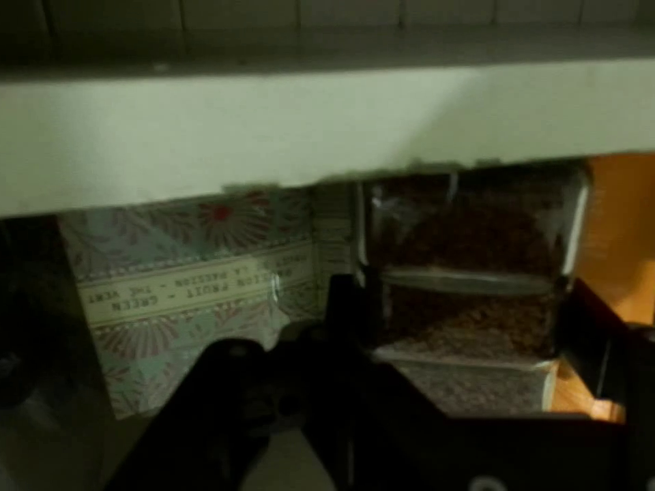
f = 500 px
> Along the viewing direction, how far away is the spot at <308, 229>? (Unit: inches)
The spot at <308, 229> sits about 6.5 in away.
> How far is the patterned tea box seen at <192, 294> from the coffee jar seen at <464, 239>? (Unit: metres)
Somewhere around 0.087 m.
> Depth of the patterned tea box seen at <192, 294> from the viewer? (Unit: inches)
Around 6.3 in.
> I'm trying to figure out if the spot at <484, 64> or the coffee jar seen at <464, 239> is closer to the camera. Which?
The spot at <484, 64> is nearer.
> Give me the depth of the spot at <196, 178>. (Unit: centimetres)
About 9.0 cm from the camera.
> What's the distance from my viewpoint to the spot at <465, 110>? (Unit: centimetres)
About 9.6 cm.
